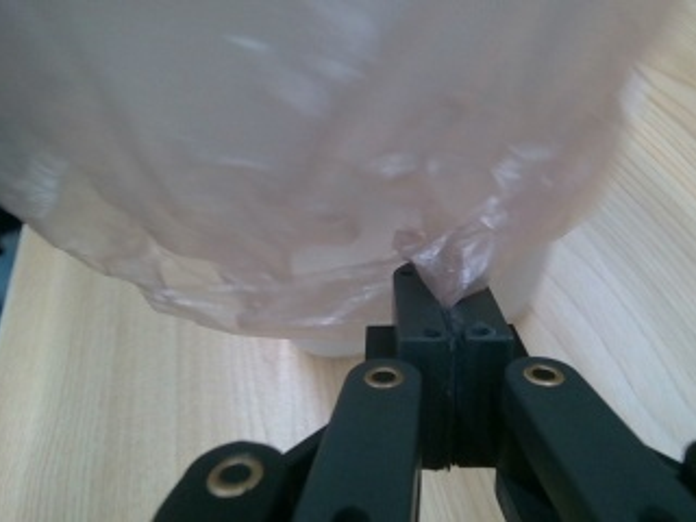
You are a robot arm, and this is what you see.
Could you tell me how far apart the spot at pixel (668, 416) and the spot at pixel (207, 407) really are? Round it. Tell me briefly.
It comes to 16cm.
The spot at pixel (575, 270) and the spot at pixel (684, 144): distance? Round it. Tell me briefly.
Somewhere around 9cm.
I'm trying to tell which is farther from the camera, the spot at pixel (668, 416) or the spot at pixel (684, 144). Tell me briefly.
The farther one is the spot at pixel (684, 144).
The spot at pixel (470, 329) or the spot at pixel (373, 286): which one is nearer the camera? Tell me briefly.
Pretty sure it's the spot at pixel (470, 329).
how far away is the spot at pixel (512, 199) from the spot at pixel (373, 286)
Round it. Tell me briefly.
Estimated: 5cm.
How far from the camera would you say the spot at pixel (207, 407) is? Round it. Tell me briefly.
I'd say 18cm.
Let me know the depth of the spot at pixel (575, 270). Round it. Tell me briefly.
About 18cm from the camera.
